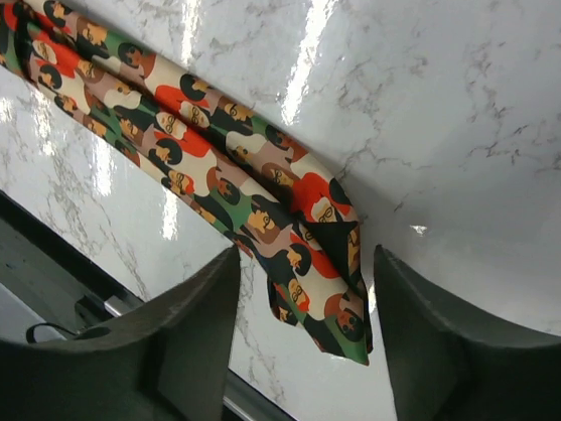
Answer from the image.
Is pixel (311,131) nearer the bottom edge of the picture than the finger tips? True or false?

False.

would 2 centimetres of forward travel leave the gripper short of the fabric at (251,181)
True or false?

True.

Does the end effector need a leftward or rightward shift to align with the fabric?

left

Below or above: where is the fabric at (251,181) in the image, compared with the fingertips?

Above.

